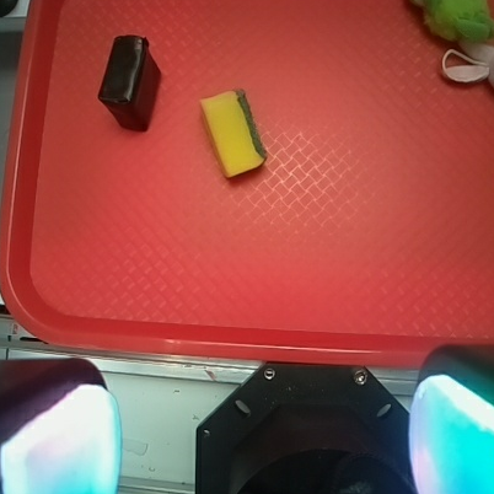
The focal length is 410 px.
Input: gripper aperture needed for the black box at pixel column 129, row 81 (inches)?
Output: About 1.6 in, judging by the image.
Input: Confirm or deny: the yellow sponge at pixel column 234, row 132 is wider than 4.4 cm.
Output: No.
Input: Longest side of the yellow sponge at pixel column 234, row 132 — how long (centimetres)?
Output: I'd put the yellow sponge at pixel column 234, row 132 at 5.6 cm.
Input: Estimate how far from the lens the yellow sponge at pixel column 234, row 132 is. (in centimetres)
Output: It's about 27.0 cm away.
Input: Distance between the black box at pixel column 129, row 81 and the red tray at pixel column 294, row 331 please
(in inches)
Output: Just about 8.0 in.
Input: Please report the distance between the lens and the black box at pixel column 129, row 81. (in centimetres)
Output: Looks like 26.6 cm.
